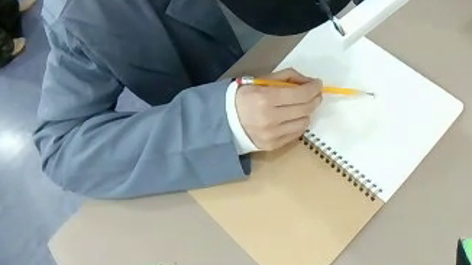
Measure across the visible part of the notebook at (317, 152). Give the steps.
Physical size ≈ 27.8 cm
Edges: (241, 245), (395, 58)
Apparent size = √((395 - 241)² + (245 - 58)²) = 242 px
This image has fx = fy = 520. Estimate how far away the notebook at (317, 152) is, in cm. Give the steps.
Distance = focal length × physical size / apparent size = 520 × 27.8 / 242 = 59.7 cm
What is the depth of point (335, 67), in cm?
61.8
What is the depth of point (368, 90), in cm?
59.5
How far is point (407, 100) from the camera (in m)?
0.58
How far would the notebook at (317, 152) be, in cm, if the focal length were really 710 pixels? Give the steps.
Distance = focal length × physical size / apparent size = 710 × 27.8 / 242 = 81.6 cm
